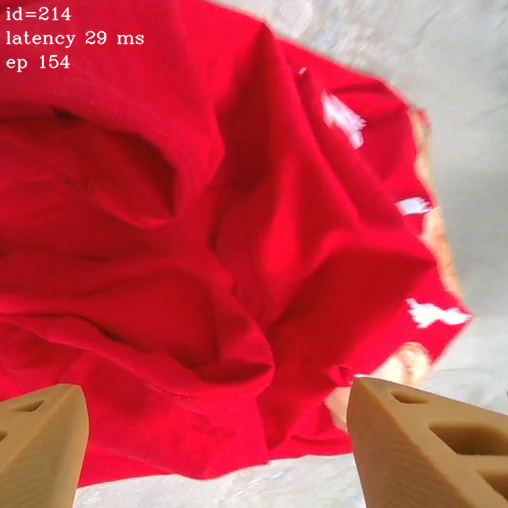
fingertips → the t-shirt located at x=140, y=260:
0.081 metres
